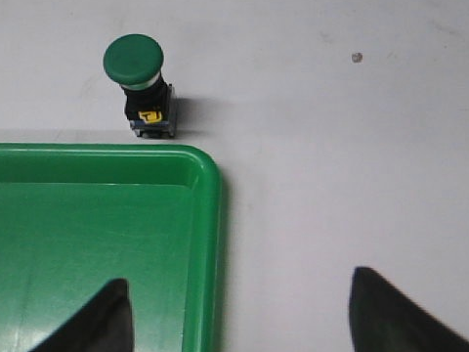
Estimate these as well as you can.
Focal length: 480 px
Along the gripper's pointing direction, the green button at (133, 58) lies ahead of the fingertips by 214 mm.
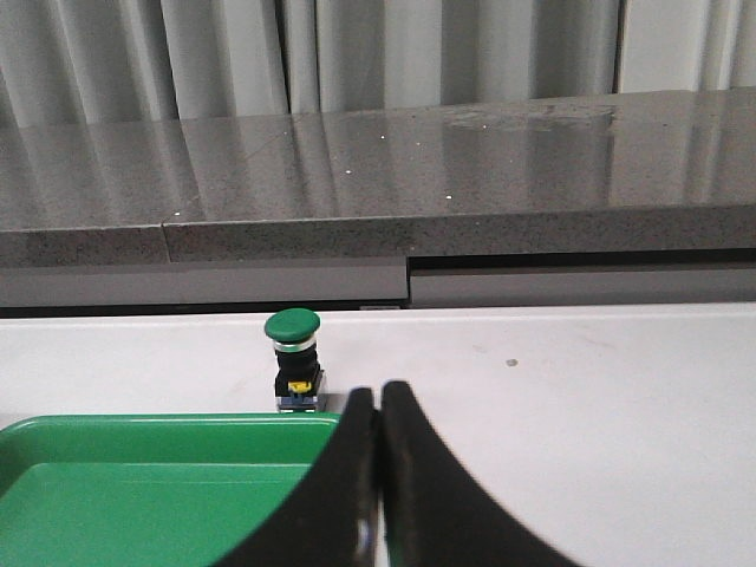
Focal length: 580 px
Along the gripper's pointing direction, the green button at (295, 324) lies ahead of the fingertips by 260 mm.
